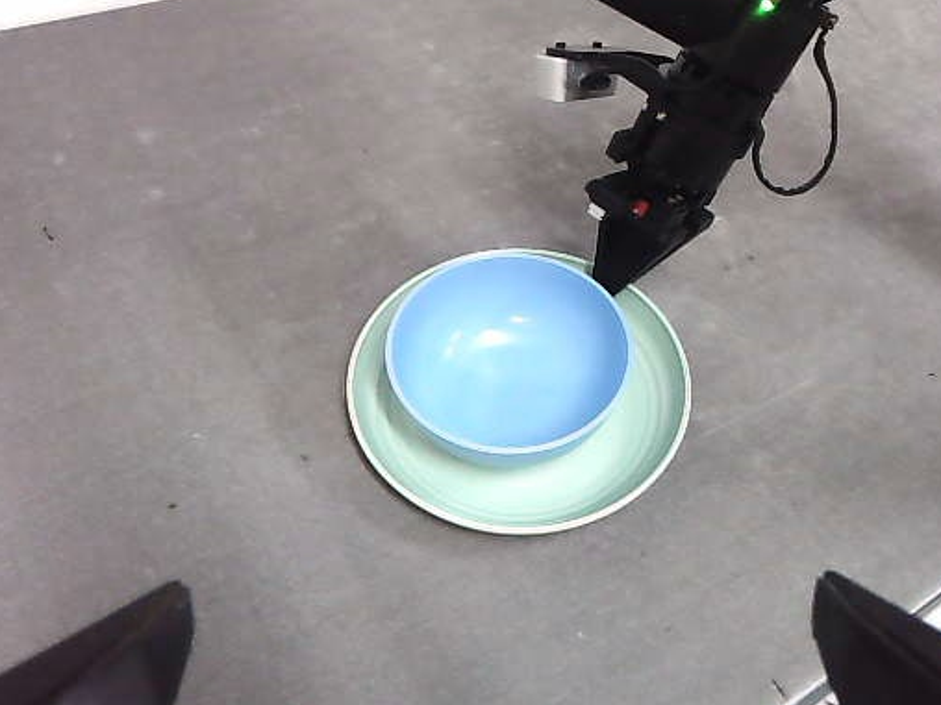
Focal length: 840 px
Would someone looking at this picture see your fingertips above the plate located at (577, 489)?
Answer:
No.
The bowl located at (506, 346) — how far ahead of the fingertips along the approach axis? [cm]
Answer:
About 40.2 centimetres along the axis.
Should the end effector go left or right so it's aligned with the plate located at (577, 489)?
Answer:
The answer is right.
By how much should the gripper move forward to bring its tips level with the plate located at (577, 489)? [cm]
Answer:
That'd be 32.1 centimetres.
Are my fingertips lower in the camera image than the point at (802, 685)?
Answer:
No.
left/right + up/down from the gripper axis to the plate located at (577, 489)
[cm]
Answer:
The gripper should go 3.8 centimetres to the right and 14.3 centimetres down.
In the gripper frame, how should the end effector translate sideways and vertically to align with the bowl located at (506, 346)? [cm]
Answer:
In the gripper's own frame, pointing the fingers straight at the bowl located at (506, 346) calls for a shift of 0.1 centimetres to the left and 8.4 centimetres down.
